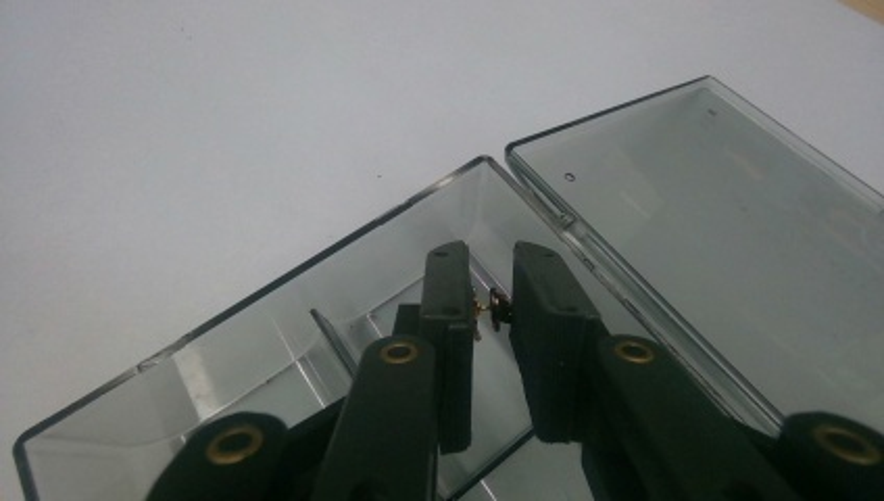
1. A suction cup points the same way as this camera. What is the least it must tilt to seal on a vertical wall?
around 63°
